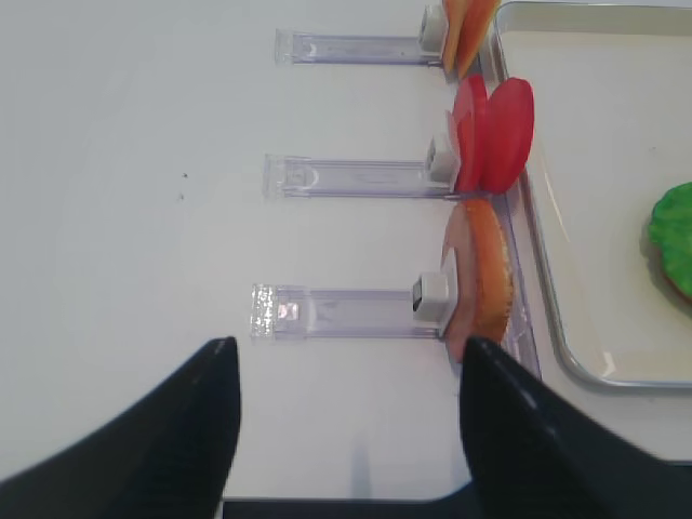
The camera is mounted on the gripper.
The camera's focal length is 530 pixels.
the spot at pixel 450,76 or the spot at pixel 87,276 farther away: the spot at pixel 450,76
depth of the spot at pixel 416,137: 437 millimetres
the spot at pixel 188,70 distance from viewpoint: 468 millimetres
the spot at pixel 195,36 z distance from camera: 493 millimetres
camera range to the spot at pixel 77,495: 62 millimetres
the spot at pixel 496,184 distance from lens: 371 millimetres
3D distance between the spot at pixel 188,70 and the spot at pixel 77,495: 456 millimetres
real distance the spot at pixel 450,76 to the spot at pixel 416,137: 81 millimetres
